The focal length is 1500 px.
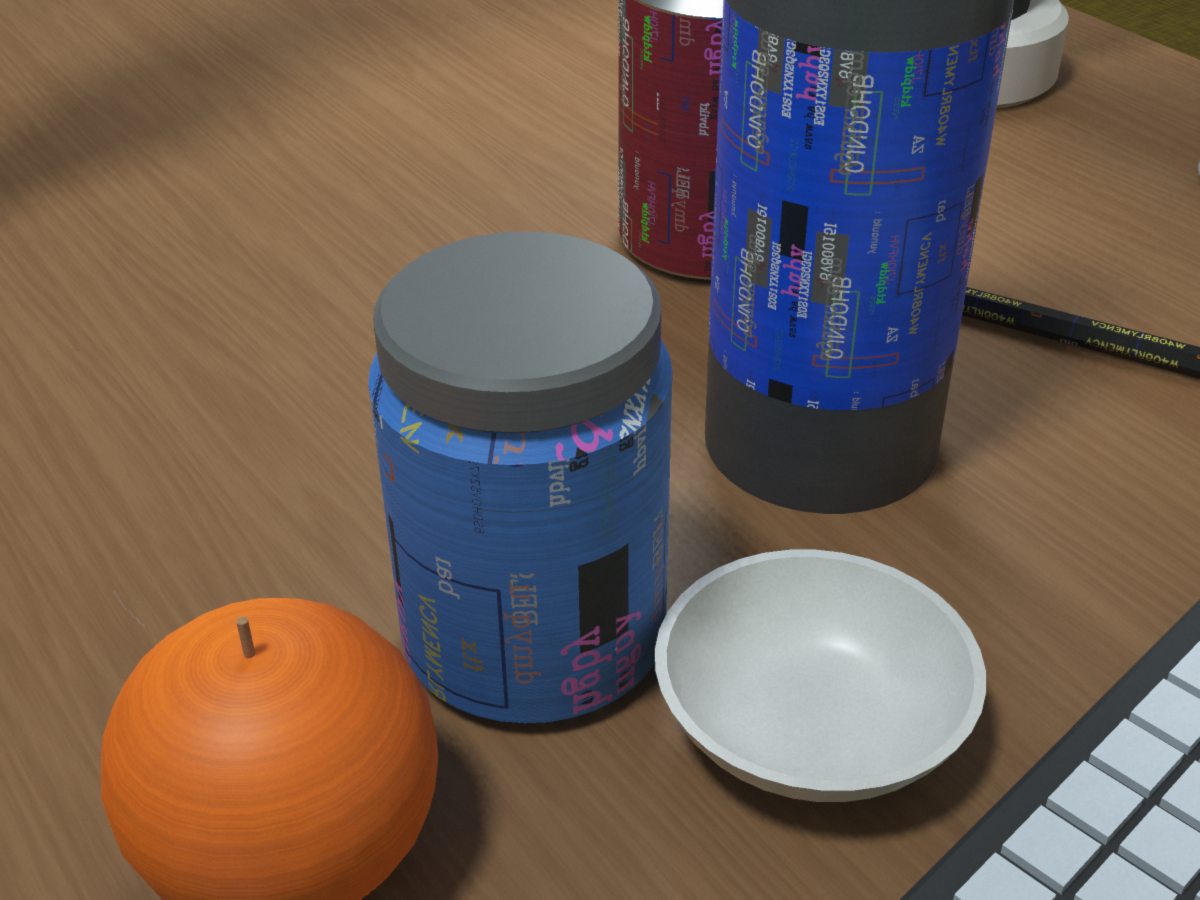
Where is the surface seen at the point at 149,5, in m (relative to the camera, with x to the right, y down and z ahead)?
(-0.236, -0.233, 0.786)

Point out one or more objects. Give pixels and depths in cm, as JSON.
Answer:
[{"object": "jar", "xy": [524, 471], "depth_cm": 33.7}]

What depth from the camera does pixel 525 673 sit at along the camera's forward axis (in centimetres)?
37.8

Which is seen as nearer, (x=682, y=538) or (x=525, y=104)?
(x=682, y=538)

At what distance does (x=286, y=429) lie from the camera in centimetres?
49.8

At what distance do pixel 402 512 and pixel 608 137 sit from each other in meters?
0.341

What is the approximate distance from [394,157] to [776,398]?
27.5 centimetres

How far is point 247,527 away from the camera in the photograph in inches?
18.10

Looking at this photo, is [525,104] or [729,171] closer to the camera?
[729,171]

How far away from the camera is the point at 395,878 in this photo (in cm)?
35.9

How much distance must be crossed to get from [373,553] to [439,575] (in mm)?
90

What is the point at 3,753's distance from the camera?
0.391m

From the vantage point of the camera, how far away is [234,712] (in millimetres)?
312

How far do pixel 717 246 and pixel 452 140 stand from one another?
10.09 inches

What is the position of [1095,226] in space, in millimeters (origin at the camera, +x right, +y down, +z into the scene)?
(198, -89, 598)

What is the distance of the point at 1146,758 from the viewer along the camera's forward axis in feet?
1.195

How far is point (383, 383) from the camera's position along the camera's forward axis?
1.164ft

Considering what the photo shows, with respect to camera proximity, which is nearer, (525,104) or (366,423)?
(366,423)
